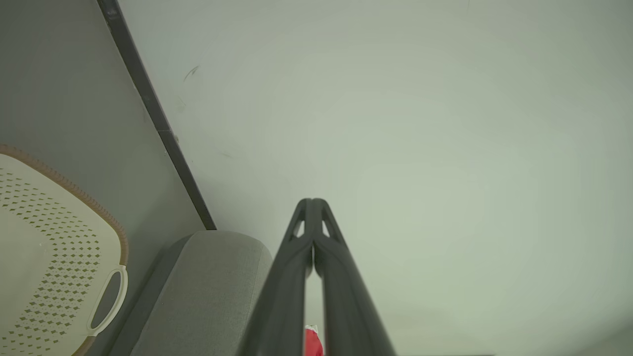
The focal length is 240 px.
Operator: I'd like to know which is nearer the camera: pixel (543, 323) or pixel (117, 107).
Robot: Pixel (117, 107), by the look of it.
Operator: Can you see whether pixel (363, 231) or pixel (55, 95) is farther from the camera?
Robot: That would be pixel (363, 231).
Operator: Is pixel (513, 308) more than 81 centimetres from where the picture was taken? Yes or no?
Robot: Yes.
Operator: Find the distance between pixel (549, 267) and the camera. Give it in centimetres. Roughly is fine.
Robot: The depth is 111 centimetres.
Operator: How far is pixel (95, 232) from me, looking through this camera? Give it in centimetres. Roughly is fine.
Robot: The depth is 41 centimetres.
